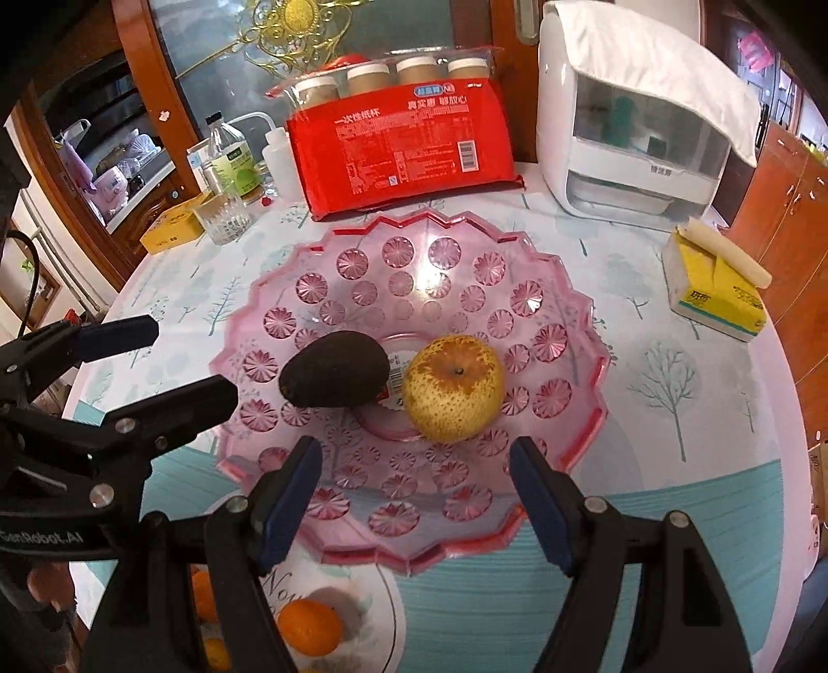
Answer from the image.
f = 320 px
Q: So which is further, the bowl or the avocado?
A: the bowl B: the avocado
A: B: the avocado
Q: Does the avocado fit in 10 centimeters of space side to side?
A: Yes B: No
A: A: Yes
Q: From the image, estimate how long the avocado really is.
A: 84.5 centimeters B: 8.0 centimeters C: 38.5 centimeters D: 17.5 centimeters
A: B: 8.0 centimeters
